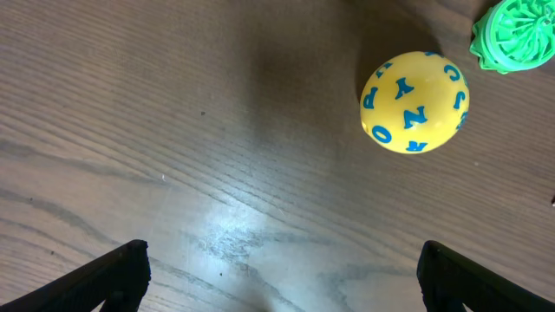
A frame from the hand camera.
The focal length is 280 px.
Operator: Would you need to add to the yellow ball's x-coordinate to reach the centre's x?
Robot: no
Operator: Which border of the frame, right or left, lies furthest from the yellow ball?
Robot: left
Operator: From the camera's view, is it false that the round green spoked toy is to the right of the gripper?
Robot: no
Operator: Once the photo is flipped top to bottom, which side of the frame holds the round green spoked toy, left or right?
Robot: right
